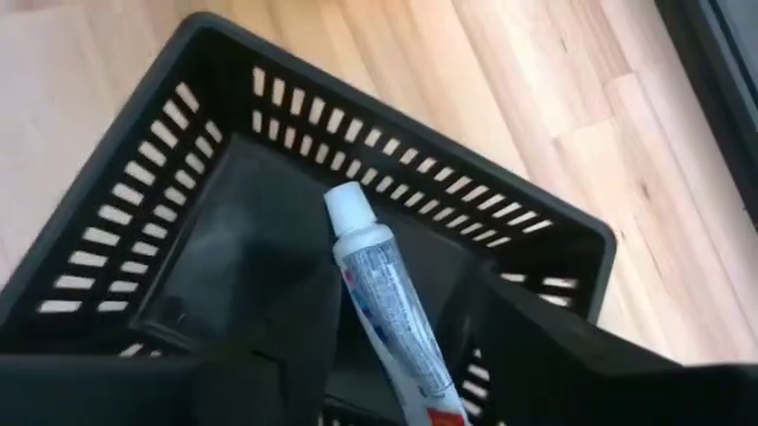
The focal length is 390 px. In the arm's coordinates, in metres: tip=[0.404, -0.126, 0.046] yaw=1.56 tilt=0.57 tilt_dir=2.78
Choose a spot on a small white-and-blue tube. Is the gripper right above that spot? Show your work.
Small white-and-blue tube: at (385, 295)
Spot straight below the gripper: (386, 280)
Gap right in the image ≈ 0.000 m
Gap up in the image ≈ -0.005 m
Image right, in the arm's axes = (cos(yaw), sin(yaw)) = (cos(1.56), sin(1.56)) = (0.011, 1.000)
Image up, in the arm's axes = (-sin(yaw), cos(yaw)) = (-1.000, 0.011)
Move = gap right × image right + gap up × image up = 0.000 × (0.011, 1.000) + (-0.005) × (-1.000, 0.011) = (0.005, 0.000) m
Goal = tip + move = (0.404, -0.126) + (0.005, 0.000) = (0.409, -0.126) m
Length of the move = √(0.005² + 0.000²) = 0.005 m
Lined up (within 0.02 m)? 0.005 < 0.02, so yes
